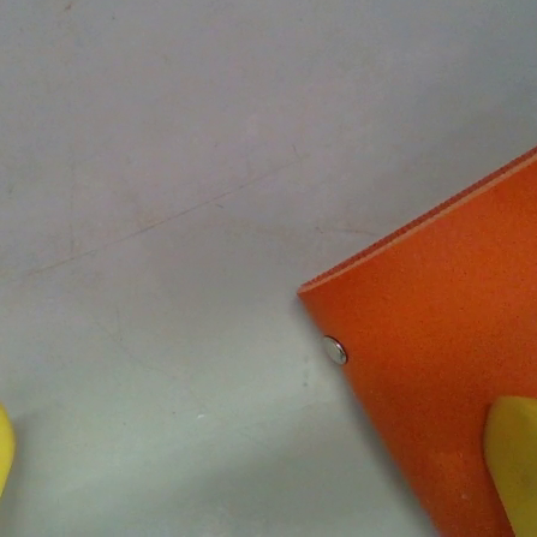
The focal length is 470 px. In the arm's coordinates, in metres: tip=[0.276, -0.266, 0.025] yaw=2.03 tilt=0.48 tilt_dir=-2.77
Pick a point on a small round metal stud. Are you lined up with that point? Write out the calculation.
Small round metal stud: pixel (332, 345)
Going straight down, the gripper lands at: (244, 409)
Offset right in the image ≈ 0.019 m
Offset up in the image ≈ 0.015 m
Image right, in the arm's axes = (cos(yaw), sin(yaw)) = (cos(2.03), sin(2.03)) = (-0.443, 0.896)
Image up, in the arm's axes = (-sin(yaw), cos(yaw)) = (-0.896, -0.443)
Move = offset right × image right + offset up × image up = 0.019 × (-0.443, 0.896) + 0.015 × (-0.896, -0.443) = (-0.022, 0.010) m
Target = tip + move = (0.276, -0.266) + (-0.022, 0.010) = (0.254, -0.256) m
Length of the move = √((-0.022)² + 0.010²) = 0.024 m
Lined up (within 0.02 m)? 0.024 ≥ 0.02, so no
